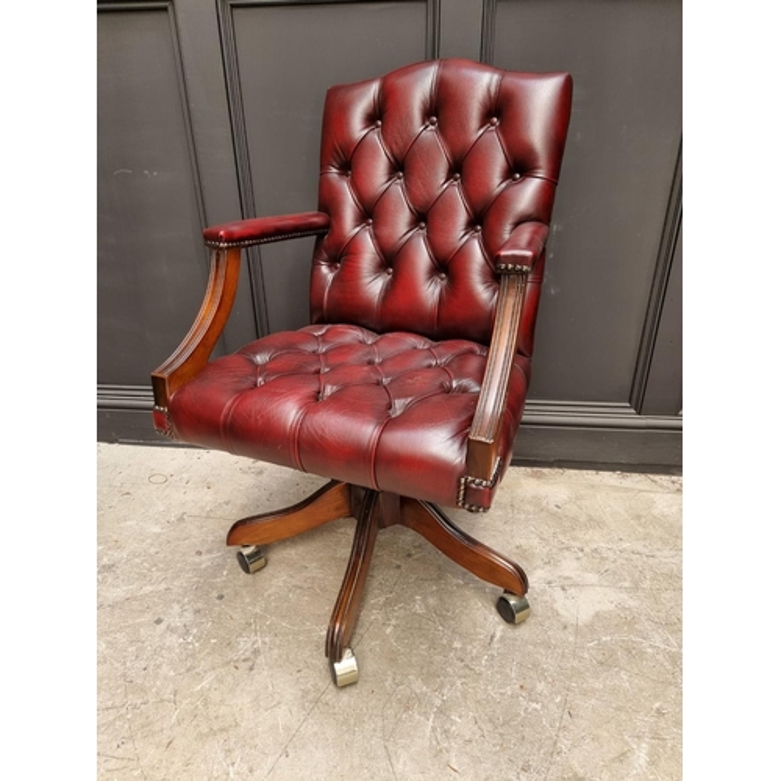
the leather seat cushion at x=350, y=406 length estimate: 51 centimeters
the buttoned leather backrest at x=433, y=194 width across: 47 centimeters
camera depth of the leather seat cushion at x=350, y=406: 95 centimeters
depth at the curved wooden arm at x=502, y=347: 88 centimeters
